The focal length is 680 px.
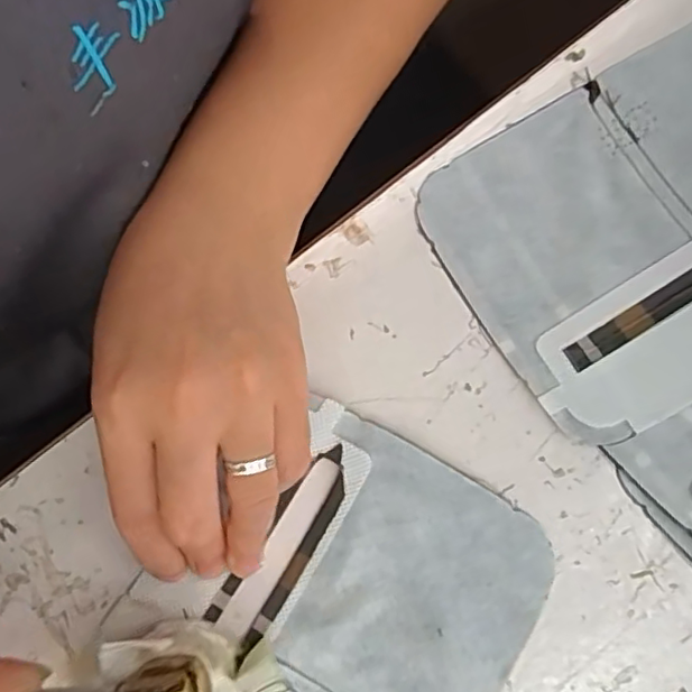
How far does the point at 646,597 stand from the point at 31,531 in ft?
0.75

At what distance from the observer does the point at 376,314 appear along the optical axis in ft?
0.88

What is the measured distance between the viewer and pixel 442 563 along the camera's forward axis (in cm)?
24.4

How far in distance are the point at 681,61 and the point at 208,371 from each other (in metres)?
0.24

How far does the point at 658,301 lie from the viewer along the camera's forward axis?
27.0cm

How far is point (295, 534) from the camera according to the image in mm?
248

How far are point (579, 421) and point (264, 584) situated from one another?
5.22 inches

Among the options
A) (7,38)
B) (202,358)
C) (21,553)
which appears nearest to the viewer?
(7,38)

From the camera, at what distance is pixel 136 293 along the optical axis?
0.709 feet

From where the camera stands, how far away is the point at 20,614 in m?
0.24

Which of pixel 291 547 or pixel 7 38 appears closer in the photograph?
pixel 7 38

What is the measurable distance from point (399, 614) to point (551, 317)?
127mm

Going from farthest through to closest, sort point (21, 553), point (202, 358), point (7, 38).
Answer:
1. point (21, 553)
2. point (202, 358)
3. point (7, 38)

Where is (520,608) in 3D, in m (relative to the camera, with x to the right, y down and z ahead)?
(0.064, 0.097, 0.241)

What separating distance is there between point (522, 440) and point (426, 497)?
0.04m

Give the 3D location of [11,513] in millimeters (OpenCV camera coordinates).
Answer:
(-123, 63, 249)

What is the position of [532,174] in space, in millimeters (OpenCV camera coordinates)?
(77, -69, 282)

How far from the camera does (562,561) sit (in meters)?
0.25

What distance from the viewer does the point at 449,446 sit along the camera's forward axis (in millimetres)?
256

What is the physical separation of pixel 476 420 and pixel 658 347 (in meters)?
0.08

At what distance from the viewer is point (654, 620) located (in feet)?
0.79

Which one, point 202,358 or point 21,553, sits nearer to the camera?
point 202,358

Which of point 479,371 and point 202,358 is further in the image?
point 479,371
